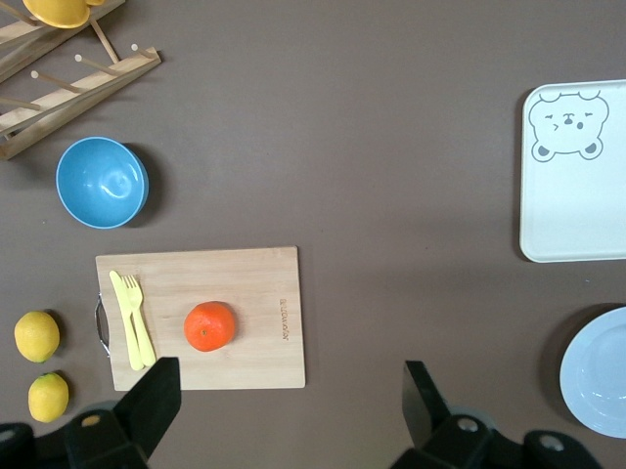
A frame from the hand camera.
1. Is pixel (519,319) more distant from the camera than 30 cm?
Yes
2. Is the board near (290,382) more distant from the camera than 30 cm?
Yes
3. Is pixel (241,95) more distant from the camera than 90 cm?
No
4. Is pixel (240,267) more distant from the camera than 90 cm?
No
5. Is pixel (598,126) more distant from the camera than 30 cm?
Yes
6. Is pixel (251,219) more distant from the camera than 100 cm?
No
